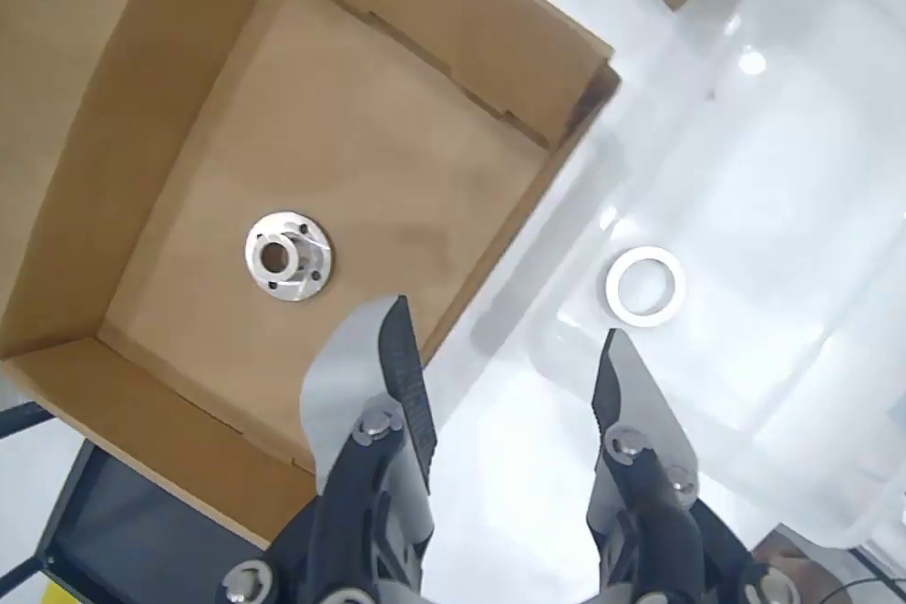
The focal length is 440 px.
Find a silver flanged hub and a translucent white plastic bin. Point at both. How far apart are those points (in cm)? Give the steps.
Silver flanged hub: pixel (290, 254), depth ≈ 27.2 cm
Translucent white plastic bin: pixel (865, 196), depth ≈ 26.5 cm
Difference across the image ≈ 36.6 cm
Depth difference = 27.2 - 26.5 = 0.7 cm
Distance = sqrt(difference across the image^2 + depth difference^2) = sqrt(36.6^2 + 0.7^2) = 36.6 cm
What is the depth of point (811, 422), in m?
0.296
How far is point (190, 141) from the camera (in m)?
0.273
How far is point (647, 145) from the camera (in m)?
0.263
